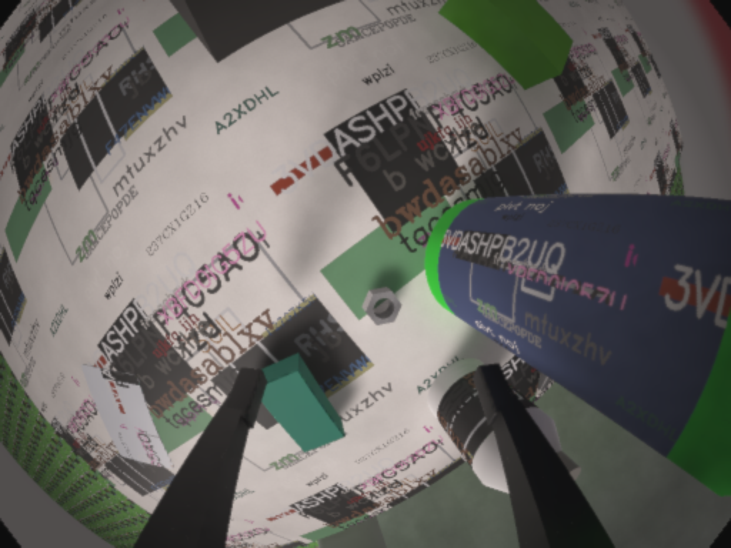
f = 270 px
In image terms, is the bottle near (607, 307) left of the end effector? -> no
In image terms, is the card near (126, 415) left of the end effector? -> yes
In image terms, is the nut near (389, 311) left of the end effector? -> no
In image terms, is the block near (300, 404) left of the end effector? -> yes
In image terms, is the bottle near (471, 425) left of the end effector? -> no
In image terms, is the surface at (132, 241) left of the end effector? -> yes
